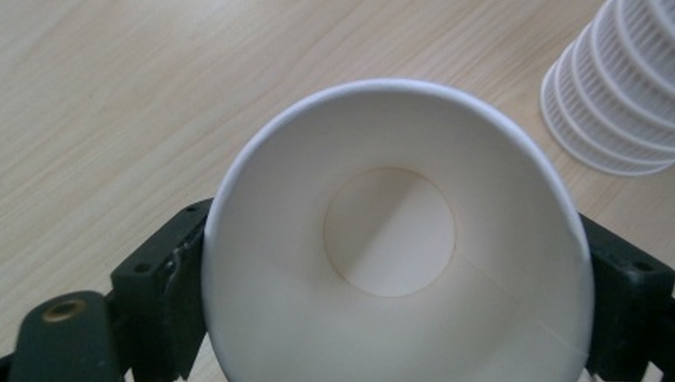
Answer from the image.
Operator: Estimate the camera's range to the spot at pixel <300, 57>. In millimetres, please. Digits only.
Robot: 216
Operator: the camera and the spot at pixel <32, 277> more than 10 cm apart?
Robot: Yes
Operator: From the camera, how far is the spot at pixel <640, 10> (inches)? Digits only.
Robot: 5.2
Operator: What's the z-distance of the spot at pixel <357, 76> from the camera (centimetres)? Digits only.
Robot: 21.1
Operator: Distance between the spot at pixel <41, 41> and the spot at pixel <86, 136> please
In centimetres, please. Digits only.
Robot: 8.0
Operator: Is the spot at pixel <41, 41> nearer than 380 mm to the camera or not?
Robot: Yes
